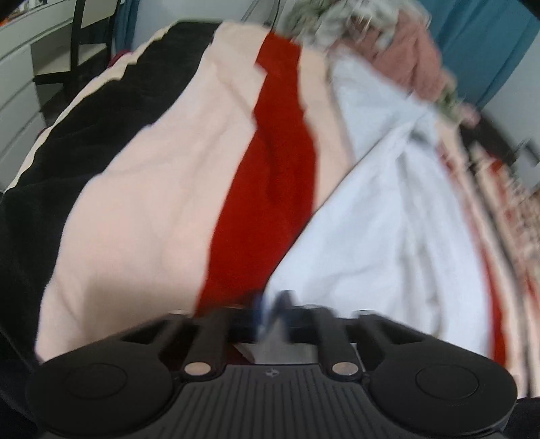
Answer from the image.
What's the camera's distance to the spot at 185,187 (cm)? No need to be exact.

20 cm

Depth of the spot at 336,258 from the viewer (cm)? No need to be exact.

21 cm

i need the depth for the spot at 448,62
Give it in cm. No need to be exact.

115 cm

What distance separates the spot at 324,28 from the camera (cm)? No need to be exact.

87 cm

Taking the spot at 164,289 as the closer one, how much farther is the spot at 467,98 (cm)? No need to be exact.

119 cm

